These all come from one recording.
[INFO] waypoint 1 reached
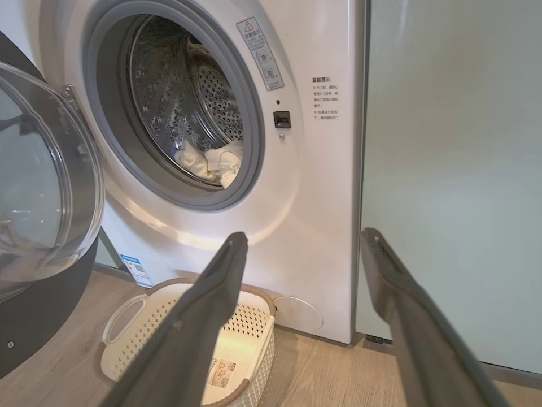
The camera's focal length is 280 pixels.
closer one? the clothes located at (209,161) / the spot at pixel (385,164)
The spot at pixel (385,164).

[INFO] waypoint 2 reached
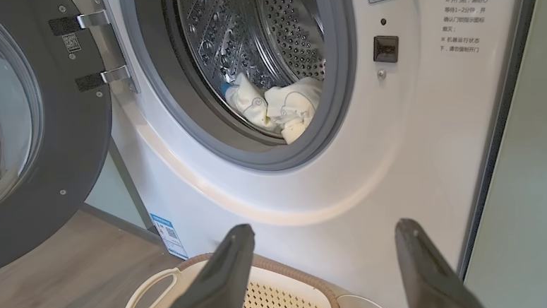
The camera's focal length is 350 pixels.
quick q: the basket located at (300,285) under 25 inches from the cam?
Yes.

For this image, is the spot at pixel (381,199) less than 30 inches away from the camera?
Yes.

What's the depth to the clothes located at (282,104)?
Approx. 19.9 inches.

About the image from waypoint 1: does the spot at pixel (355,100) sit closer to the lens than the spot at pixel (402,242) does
Yes.

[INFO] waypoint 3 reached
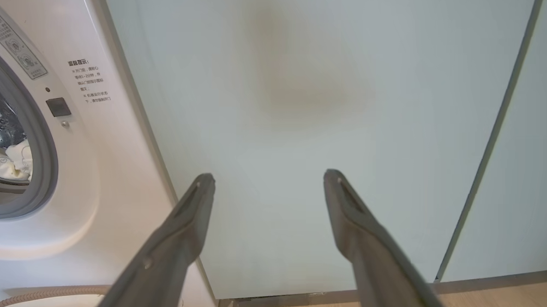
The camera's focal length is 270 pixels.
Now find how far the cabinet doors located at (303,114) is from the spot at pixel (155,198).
Approx. 9.0 inches.

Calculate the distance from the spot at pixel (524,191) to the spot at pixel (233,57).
Approx. 17.9 inches.

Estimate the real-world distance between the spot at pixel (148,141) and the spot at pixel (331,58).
Approx. 9.0 inches.

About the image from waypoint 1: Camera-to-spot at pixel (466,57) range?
Approx. 9.1 inches.

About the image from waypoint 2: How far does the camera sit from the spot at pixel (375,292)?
Approx. 17.5 inches.

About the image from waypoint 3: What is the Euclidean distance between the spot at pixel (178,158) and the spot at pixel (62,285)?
Approx. 15.3 inches.

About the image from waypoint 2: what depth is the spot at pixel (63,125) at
Approx. 19.7 inches.

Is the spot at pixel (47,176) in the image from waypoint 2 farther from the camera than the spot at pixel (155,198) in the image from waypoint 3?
Yes.

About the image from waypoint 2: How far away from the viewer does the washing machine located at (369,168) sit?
Approx. 14.5 inches.

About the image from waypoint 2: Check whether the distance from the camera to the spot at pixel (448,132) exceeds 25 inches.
No.

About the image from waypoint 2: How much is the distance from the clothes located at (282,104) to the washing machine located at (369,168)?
Approx. 7.3 inches.

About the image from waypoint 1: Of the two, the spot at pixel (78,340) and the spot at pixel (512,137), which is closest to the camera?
The spot at pixel (512,137).

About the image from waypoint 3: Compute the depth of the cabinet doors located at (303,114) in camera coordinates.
Approx. 12.0 inches.

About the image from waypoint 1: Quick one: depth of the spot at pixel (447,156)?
Approx. 11.1 inches.

